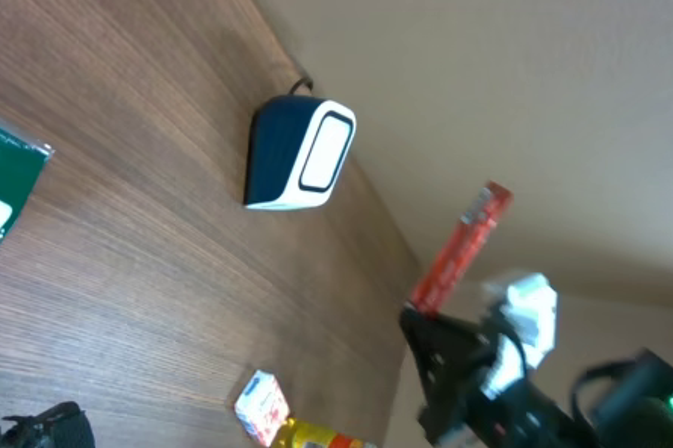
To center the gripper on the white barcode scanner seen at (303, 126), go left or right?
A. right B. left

B. left

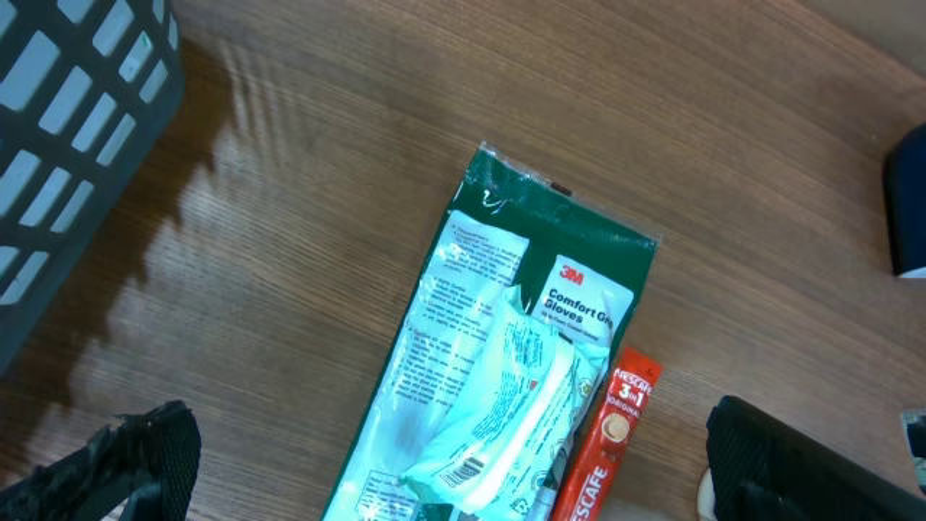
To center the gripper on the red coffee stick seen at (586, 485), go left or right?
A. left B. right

B. right

